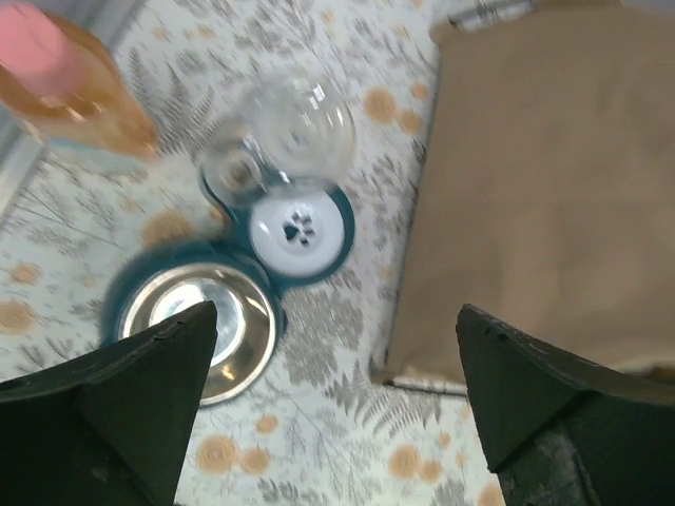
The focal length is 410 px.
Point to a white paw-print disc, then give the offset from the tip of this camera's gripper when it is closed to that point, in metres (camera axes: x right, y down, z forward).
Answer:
[301, 228], offset (-0.036, -0.048, 0.262)

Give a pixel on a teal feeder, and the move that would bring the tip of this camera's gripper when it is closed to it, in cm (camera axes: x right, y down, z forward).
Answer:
(128, 290), offset (-16.1, 0.7, 16.6)

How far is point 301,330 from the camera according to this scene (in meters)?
0.43

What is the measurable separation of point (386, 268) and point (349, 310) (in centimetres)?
6.4

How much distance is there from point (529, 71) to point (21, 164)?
44.9 cm

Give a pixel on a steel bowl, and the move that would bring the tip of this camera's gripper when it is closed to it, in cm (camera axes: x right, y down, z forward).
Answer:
(234, 329), offset (-9.3, 4.7, 22.6)

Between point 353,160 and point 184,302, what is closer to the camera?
point 184,302

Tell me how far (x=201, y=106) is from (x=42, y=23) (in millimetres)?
218

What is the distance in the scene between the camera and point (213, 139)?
1.307ft

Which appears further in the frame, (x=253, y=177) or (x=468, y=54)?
(x=468, y=54)

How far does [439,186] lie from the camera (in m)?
0.43

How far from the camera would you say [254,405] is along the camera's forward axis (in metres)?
0.42

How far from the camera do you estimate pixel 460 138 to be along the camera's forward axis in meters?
0.42

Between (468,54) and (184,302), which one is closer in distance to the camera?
(184,302)

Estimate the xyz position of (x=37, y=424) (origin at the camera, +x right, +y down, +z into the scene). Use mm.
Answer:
(-46, 25, 62)

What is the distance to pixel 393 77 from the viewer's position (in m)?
0.46

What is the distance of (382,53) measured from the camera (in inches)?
18.03

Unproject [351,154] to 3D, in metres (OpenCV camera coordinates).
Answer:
(0.014, -0.111, 0.447)

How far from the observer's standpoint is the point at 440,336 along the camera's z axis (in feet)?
1.25

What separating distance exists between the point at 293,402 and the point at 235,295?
14.4 centimetres
